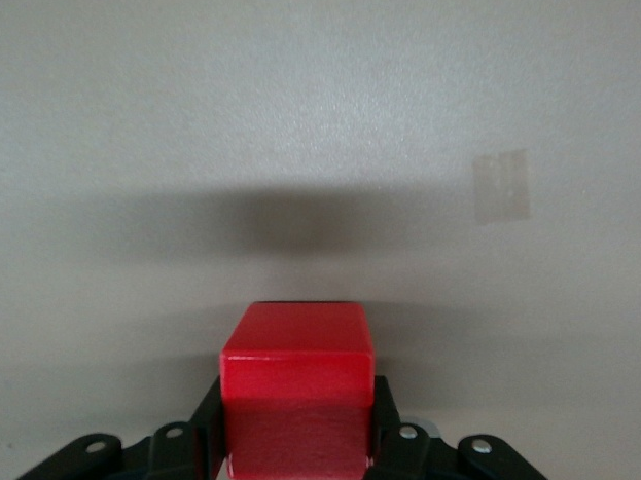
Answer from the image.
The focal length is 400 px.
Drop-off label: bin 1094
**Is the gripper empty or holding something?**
The gripper is holding a red block.

**What distance separates the surface at (426, 256) from the camera (cm)? Tell me briefly.**
The depth at the surface at (426, 256) is 16.0 centimeters.

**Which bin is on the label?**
Bin 1094

**Say the depth of the surface at (341, 341). In cm, please. Answer in a sentence.**
Measured from the camera, the surface at (341, 341) is 13.1 centimeters away.

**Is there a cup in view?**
No, there is no cup in view.

**How far is the red block located at (297, 355) from me, looking through this camera (cm)? Answer in a sentence.**
The camera is separated from the red block located at (297, 355) by 12.5 centimeters.

**Give an estimate of the distance between the red block located at (297, 355) and the surface at (429, 218). In cm, please. Answer in a sentence.**
The estimated distance from the surface at (429, 218) to the red block located at (297, 355) is 7.4 centimeters.

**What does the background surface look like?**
It is a plain, pale grey surface with a small beige patch on it.

